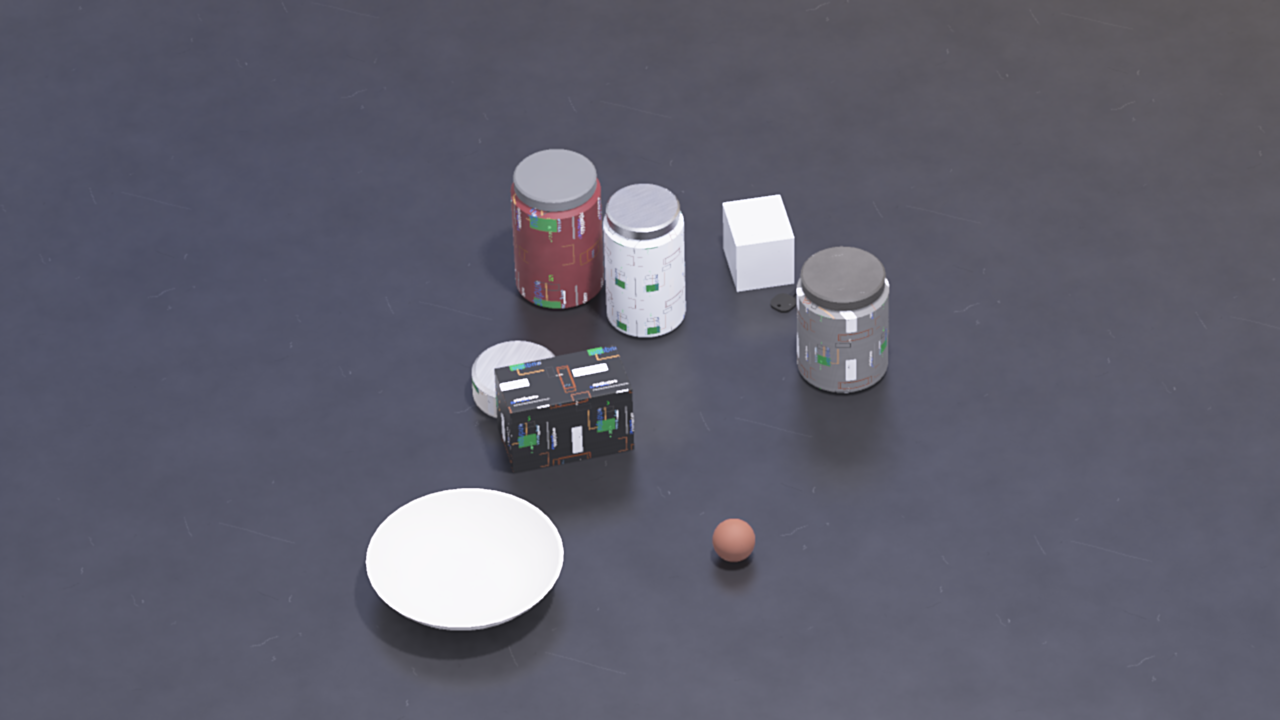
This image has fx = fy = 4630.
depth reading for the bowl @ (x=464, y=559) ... 4.32 metres.
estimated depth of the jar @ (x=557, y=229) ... 4.51 metres.
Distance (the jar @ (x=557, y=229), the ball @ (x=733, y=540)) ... 0.40 metres.
